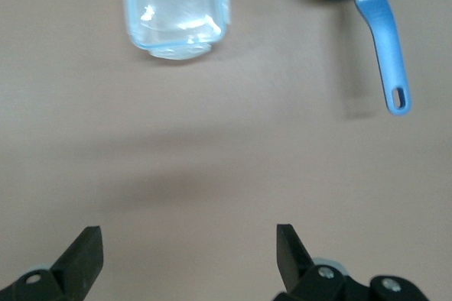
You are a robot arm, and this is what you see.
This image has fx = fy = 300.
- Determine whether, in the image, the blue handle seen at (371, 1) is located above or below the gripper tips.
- The blue handle seen at (371, 1) appears above the gripper tips in the image.
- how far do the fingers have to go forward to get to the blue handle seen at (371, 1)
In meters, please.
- The fingertips would draw even with the blue handle seen at (371, 1) after a forward move of 0.245 m.
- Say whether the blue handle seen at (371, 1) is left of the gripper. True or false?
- false
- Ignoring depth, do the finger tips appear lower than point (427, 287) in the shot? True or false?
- False.
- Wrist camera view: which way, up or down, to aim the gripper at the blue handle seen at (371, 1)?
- In this camera frame, the fingers aim at the blue handle seen at (371, 1) once they move up.
